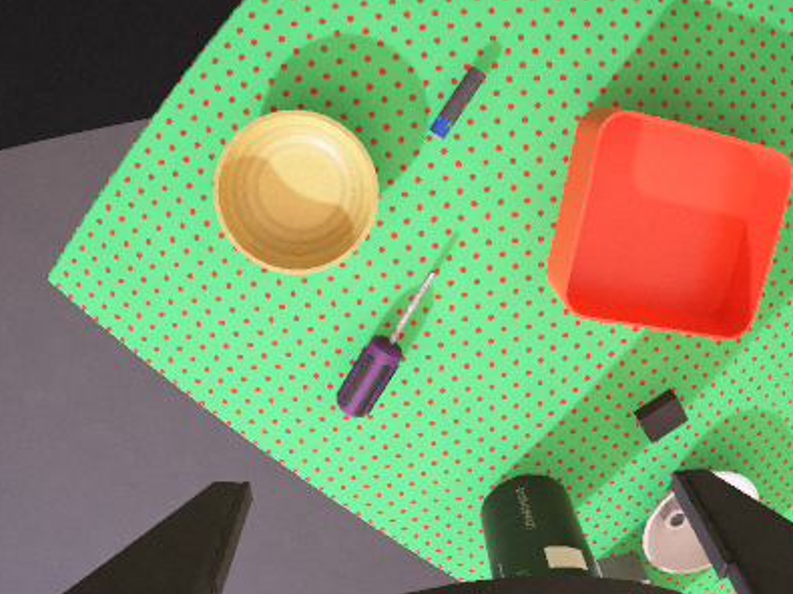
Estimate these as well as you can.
From the hand's current position, the bowl near (296,191) is to the left.
The vertical component of the battery near (456,103)'s offset from the gripper axis, in the wrist image, is 0.057 m up.
The Euclidean distance from the gripper fingertips to the nut near (671,520) is 0.403 m.
Seen from the wrist camera, the surface at (41,11) is offset from the fingertips by 0.270 m left.
The block near (661,416) is positioned to the gripper's right.
